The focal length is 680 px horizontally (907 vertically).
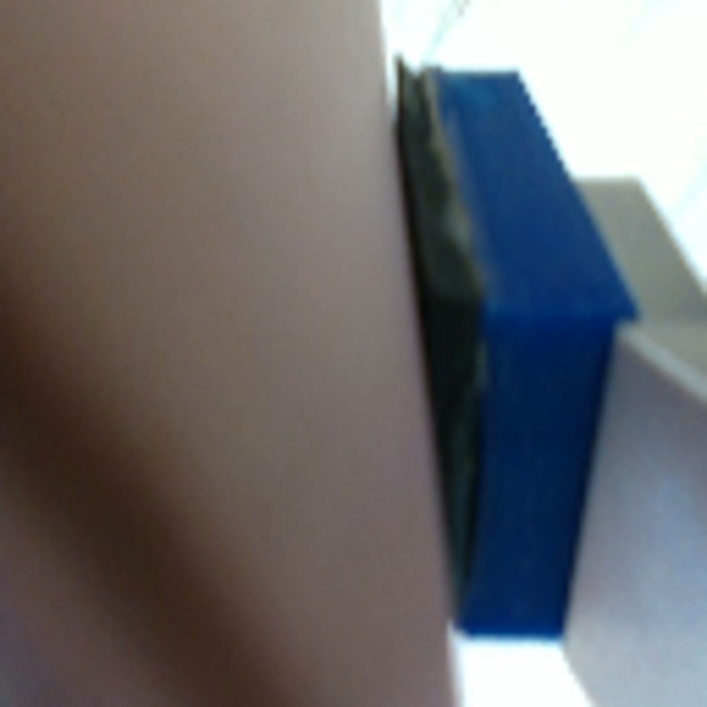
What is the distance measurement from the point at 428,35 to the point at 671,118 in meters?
0.13

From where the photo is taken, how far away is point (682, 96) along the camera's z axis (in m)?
0.33

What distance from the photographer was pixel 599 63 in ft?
1.07

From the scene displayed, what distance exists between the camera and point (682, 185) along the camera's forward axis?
1.145 feet

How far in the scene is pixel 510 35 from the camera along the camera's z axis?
0.32m

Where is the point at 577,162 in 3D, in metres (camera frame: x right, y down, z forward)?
(0.110, -0.070, 0.340)

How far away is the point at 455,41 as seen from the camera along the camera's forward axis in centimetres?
31.5

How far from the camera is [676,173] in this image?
0.35m

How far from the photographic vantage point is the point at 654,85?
331 mm

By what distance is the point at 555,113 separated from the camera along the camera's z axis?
33.1 centimetres

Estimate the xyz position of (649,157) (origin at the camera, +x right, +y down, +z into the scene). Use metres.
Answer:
(0.147, -0.072, 0.343)

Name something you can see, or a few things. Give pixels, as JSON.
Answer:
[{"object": "pink cup", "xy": [196, 361]}]
